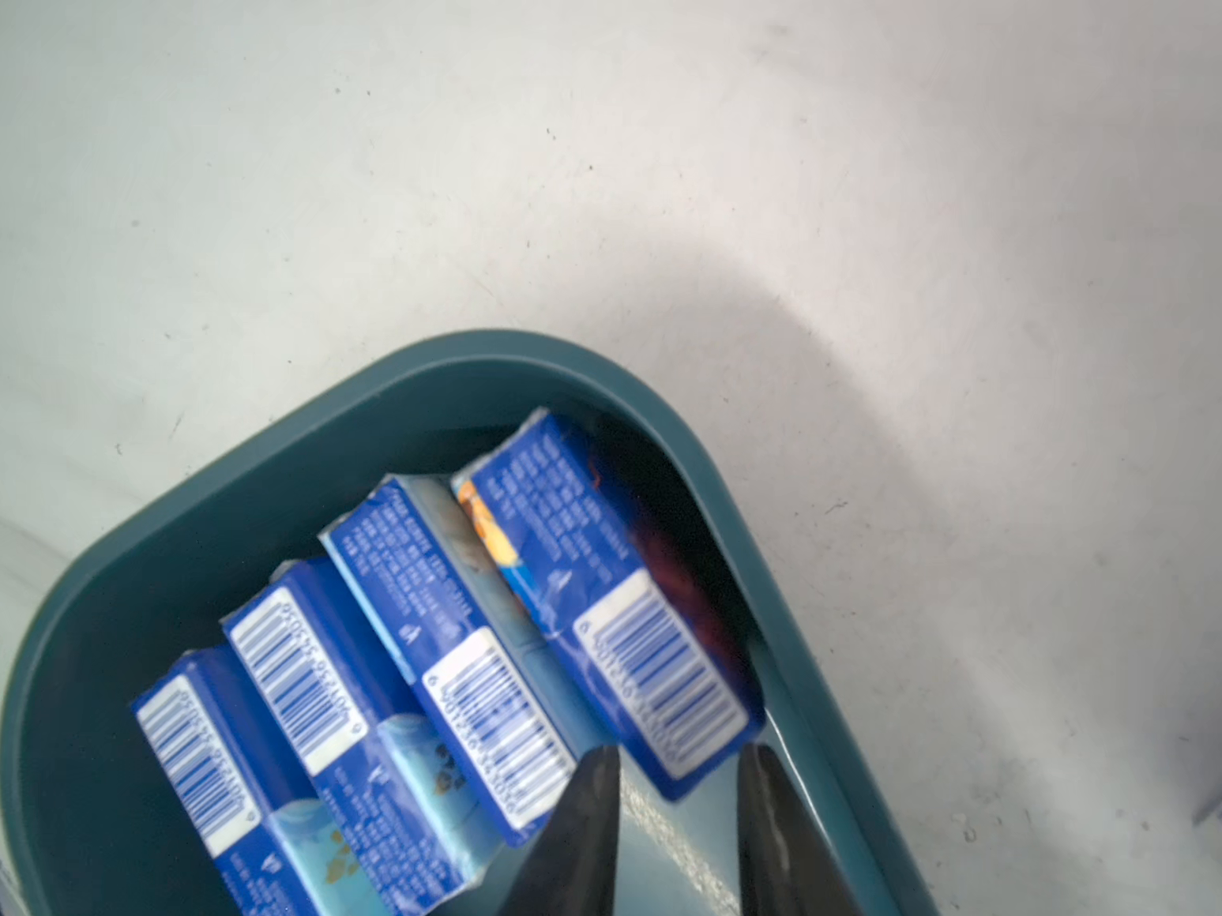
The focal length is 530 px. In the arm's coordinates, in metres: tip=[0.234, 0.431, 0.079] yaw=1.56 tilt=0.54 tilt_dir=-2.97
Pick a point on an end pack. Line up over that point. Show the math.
End pack: pixel (637, 625)
Going straight down, the gripper lands at: (687, 759)
Offset right in the image ≈ -0.010 m
Offset up in the image ≈ 0.023 m
Image right, in the arm's axes = (cos(yaw), sin(yaw)) = (cos(1.56), sin(1.56)) = (0.011, 1.000)
Image up, in the arm's axes = (-sin(yaw), cos(yaw)) = (-1.000, 0.011)
Move = offset right · image right + offset up · image up = -0.010 · (0.011, 1.000) + 0.023 · (-1.000, 0.011) = (-0.023, -0.010) m
Goal = tip + move = (0.234, 0.431) + (-0.023, -0.010) = (0.211, 0.421) m
Distance to move = √((-0.023)² + (-0.010)²) = 0.025 m
Lined up already (within 0.02 m)? 0.025 ≥ 0.02, so no
